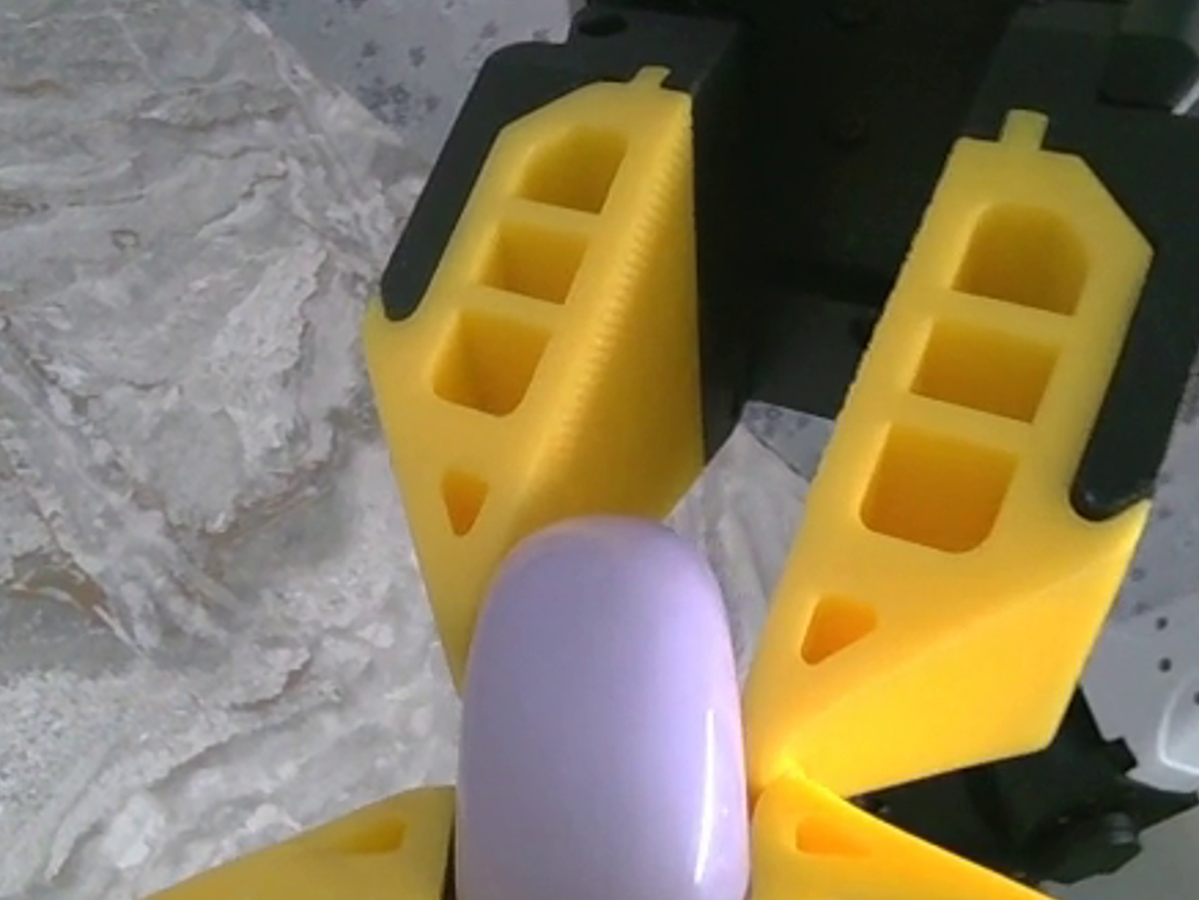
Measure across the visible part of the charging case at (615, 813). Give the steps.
True size ≈ 1.9 cm
Endpoints: (456, 813), (747, 813)
Size in the image = 747 - 456 = 291 px
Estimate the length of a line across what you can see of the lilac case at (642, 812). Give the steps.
True size ≈ 1.9 cm
Endpoints: (456, 812), (747, 812)
Size in the image = 747 - 456 = 291 px
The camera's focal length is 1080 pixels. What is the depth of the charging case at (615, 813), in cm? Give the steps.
Depth = focal length × true size / size in the image = 1080 × 1.9 / 291 = 7.1 cm
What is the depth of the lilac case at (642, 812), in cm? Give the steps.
Depth = focal length × true size / size in the image = 1080 × 1.9 / 291 = 7.1 cm
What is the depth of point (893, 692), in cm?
8.7
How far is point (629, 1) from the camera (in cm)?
13.3
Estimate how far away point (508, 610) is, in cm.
7.6
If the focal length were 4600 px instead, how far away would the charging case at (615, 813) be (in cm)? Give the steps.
Depth = focal length × true size / size in the image = 4600 × 1.9 / 291 = 30.0 cm
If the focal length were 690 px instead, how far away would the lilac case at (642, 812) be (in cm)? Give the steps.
Depth = focal length × true size / size in the image = 690 × 1.9 / 291 = 4.5 cm
